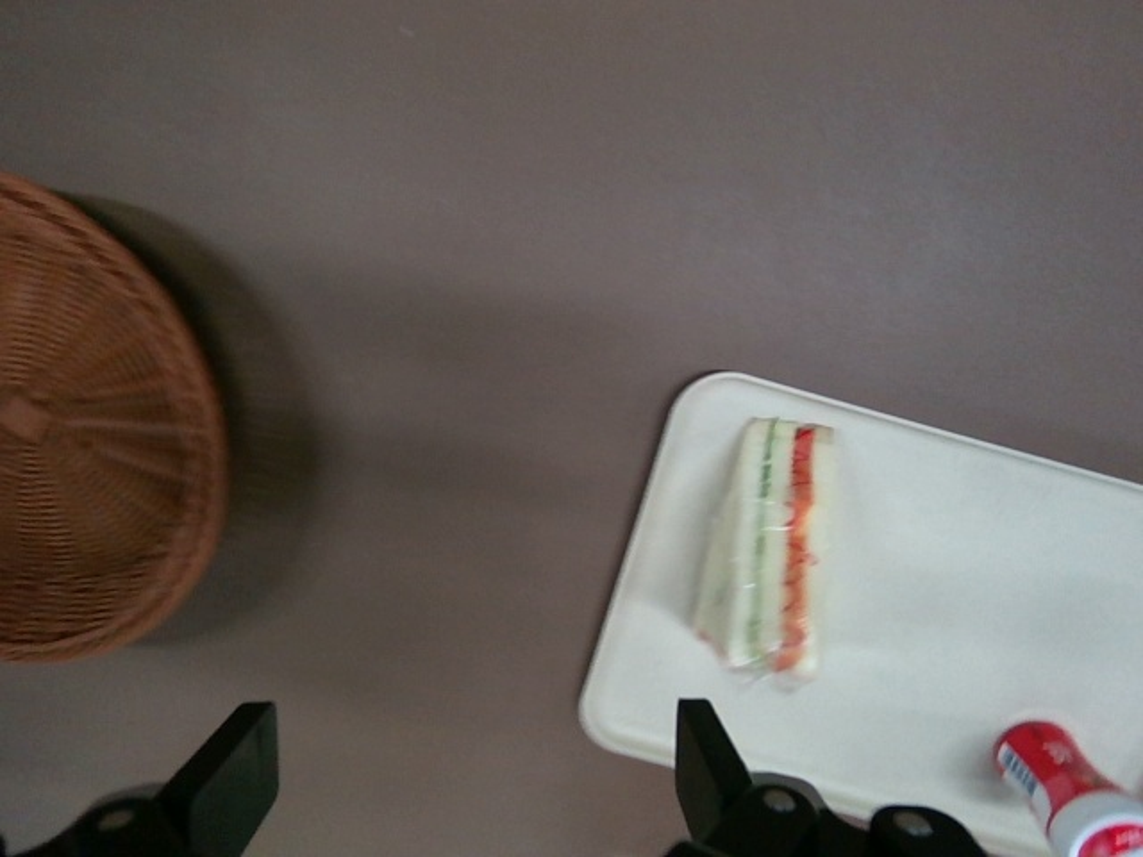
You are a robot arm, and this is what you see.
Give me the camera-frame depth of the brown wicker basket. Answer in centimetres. 42.5 centimeters
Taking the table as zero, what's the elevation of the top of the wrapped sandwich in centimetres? 6.2 centimeters
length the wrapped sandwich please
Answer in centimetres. 14.1 centimeters
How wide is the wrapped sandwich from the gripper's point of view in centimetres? 6.5 centimeters
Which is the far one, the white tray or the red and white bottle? the white tray
